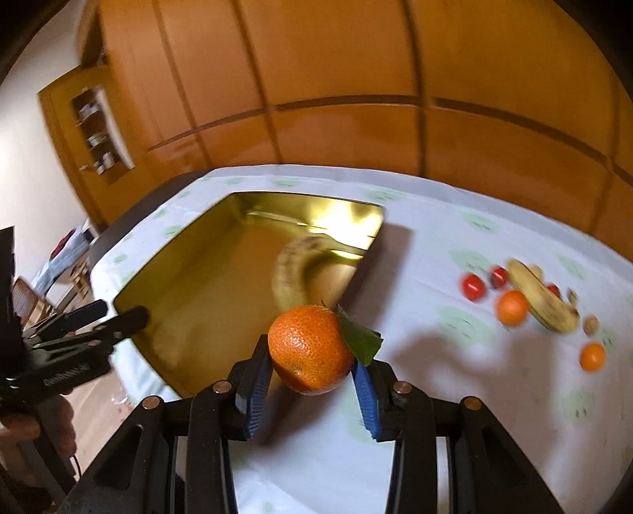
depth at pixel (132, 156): 175.2 cm.
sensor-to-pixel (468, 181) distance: 36.4 cm.
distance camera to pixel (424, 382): 17.9 cm.
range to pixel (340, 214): 31.2 cm.
